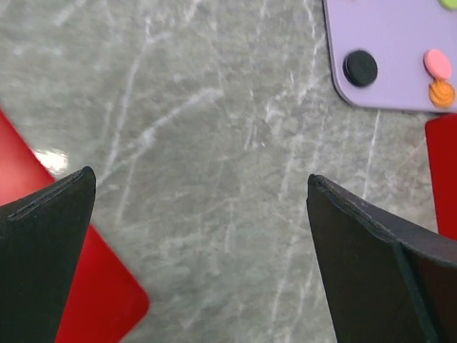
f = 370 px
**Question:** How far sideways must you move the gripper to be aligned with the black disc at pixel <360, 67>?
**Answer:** Right: 6.9 inches.

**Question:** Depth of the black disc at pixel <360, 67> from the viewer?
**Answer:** About 17.3 inches.

